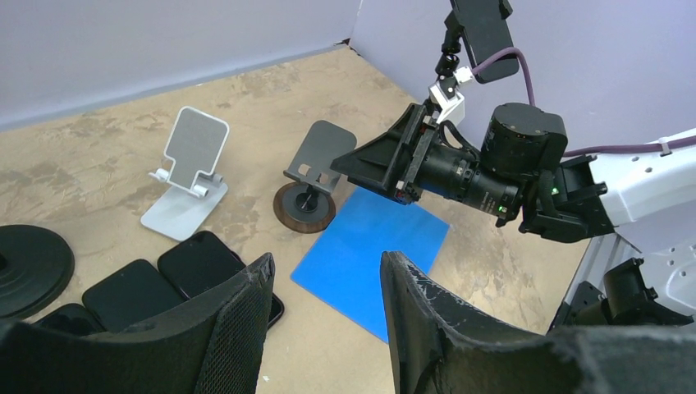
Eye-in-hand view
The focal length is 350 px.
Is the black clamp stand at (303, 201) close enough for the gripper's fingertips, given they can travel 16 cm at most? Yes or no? no
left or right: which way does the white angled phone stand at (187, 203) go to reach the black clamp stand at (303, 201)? right
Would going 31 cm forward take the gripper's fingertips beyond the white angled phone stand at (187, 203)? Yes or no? yes
